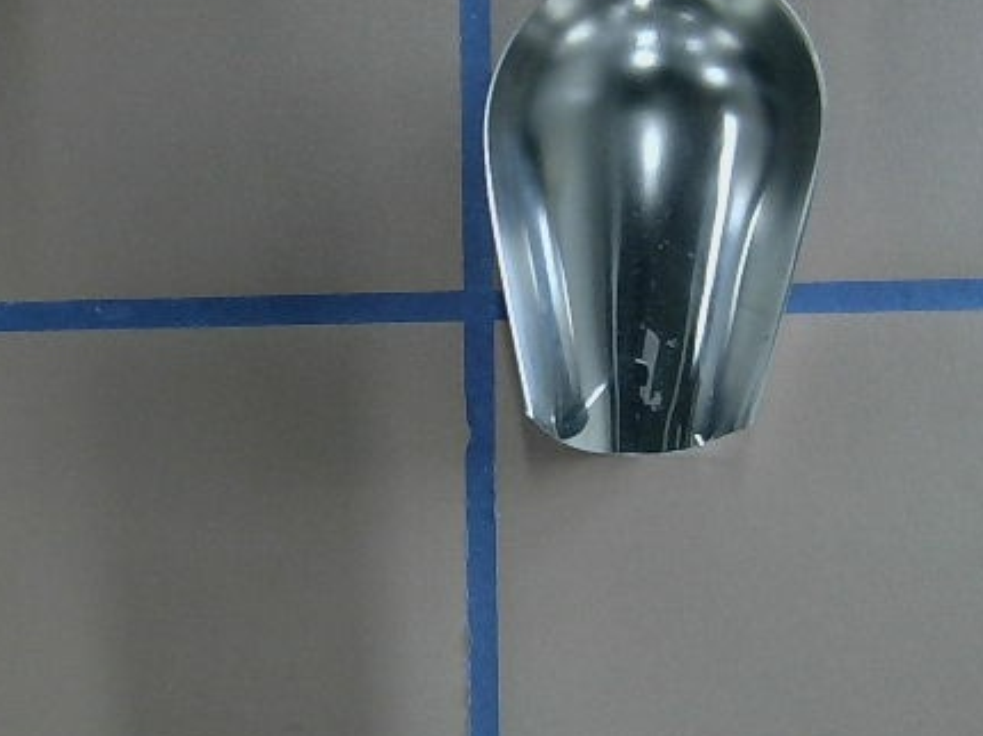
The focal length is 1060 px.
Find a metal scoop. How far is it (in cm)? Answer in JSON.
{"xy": [652, 197], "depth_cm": 31.0}
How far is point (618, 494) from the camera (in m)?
0.34
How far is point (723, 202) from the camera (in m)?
0.31
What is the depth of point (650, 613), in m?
0.34
